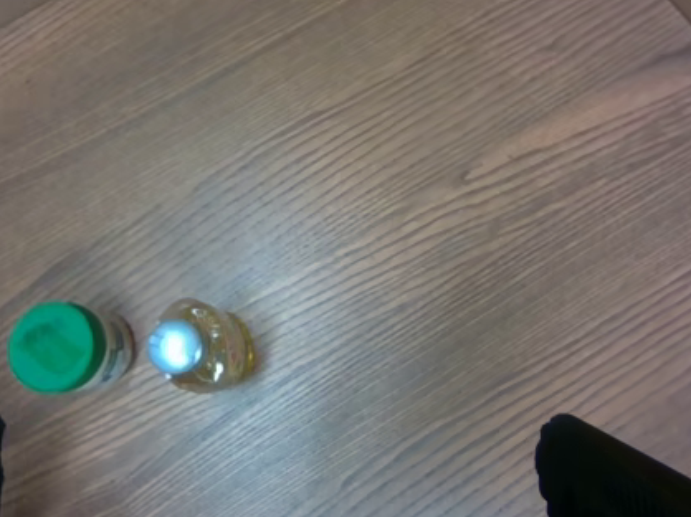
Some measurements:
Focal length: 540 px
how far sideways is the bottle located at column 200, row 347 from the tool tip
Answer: left 5.8 cm
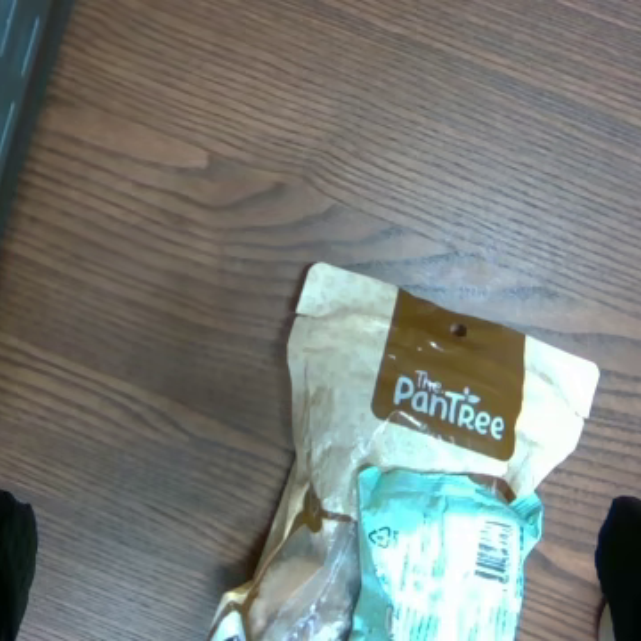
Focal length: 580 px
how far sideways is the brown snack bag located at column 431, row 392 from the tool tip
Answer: right 5.7 cm
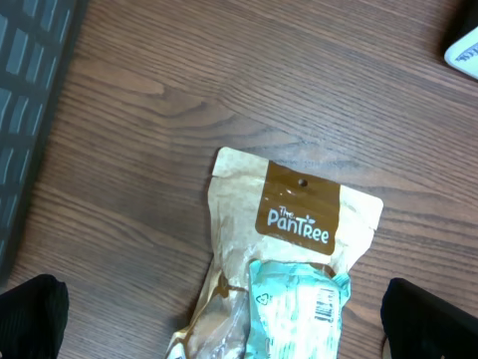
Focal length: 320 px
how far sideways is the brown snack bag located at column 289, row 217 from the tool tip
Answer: right 5.7 cm
